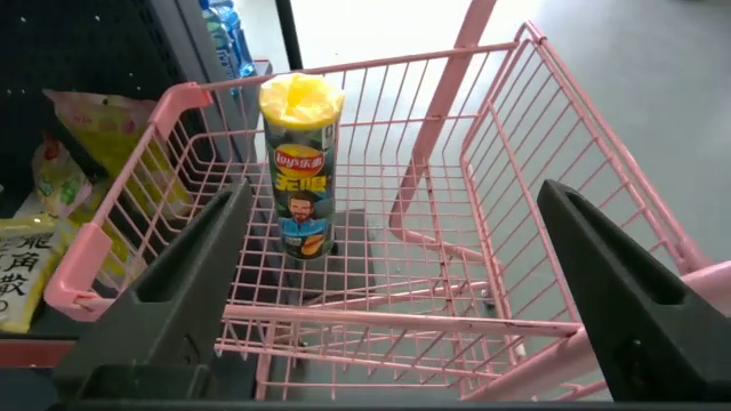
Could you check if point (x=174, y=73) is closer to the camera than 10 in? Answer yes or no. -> No
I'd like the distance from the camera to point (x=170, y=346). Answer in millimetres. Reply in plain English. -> Point (x=170, y=346) is at a depth of 73 mm.
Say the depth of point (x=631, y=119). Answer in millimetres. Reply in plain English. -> The distance from the camera to point (x=631, y=119) is 1749 mm.
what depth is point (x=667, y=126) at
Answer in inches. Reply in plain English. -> Relative to the camera, point (x=667, y=126) sits at a depth of 67.4 in.
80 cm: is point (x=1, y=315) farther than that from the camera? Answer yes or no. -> No
